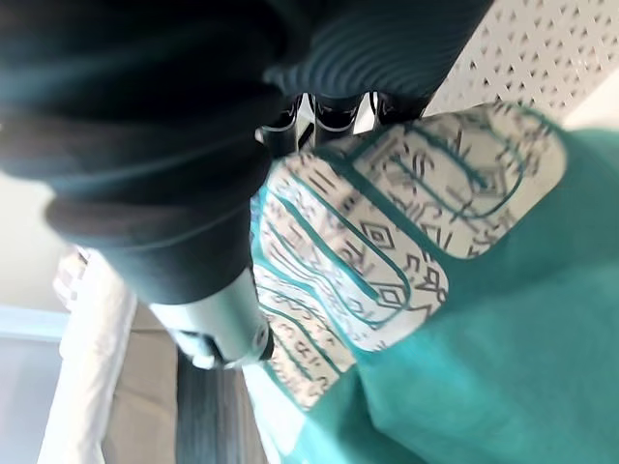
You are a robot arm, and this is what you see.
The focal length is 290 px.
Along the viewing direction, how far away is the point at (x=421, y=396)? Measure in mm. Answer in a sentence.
The depth is 112 mm.
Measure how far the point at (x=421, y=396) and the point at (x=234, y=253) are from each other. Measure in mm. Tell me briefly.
Roughly 91 mm.
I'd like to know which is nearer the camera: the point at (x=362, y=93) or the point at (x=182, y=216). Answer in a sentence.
The point at (x=182, y=216) is closer to the camera.
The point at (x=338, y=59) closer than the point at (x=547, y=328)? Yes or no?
yes
